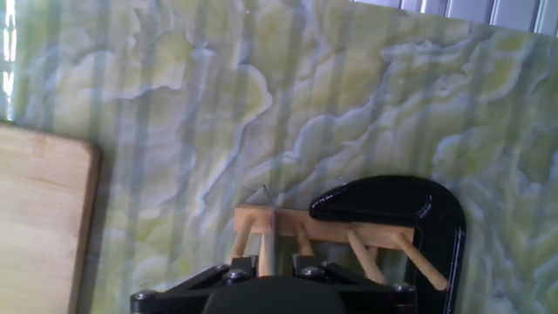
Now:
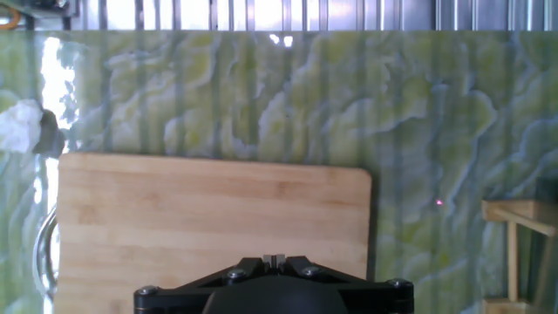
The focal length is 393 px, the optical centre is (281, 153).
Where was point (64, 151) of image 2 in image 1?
out of view
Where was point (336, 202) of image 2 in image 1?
[43, 179]
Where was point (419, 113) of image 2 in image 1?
[174, 82]
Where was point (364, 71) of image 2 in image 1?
[108, 14]
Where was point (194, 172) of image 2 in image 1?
out of view
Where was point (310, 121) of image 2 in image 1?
[32, 70]
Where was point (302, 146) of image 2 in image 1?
[19, 101]
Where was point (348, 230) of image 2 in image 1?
[55, 216]
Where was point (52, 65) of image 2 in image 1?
out of view
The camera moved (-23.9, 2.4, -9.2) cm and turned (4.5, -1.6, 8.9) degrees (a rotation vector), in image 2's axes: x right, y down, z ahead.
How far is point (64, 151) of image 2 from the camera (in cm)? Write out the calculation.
Same point in image 1: out of view, so can't triangulate
Estimated depth ≈ 43.5 cm
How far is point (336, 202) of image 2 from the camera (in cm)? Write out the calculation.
Same point in image 1: (43, 179)
Lens distortion: small
Corrected for the turn = (43, 179) rotated by (-4.5, 1.6, -8.9) degrees = (64, 245)
Parallax in x = 64 - 336 = -272 px
Pixels from centre = 64 - 281 = -217 px
Depth = (focal length × move right - pixels from centre × move ahead) / parallax = (393 × (-23.9) - (-217) × (-9.2)) / (-272) = (-9392.7 - 1996.4) / (-272) = -11389.1 / (-272) = 41.9 cm
